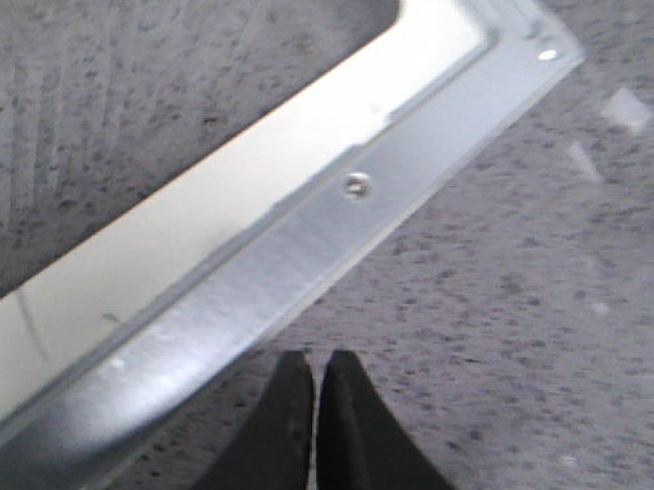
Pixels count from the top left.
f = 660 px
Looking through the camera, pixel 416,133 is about 0.163 m away.
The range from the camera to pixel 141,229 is 0.139 m.
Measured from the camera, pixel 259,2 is 0.203 m away.
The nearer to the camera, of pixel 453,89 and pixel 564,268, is pixel 453,89.
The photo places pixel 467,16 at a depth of 0.178 m.
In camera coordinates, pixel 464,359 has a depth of 0.189 m.
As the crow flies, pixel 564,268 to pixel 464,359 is 0.047 m.
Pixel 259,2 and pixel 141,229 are 0.099 m apart.
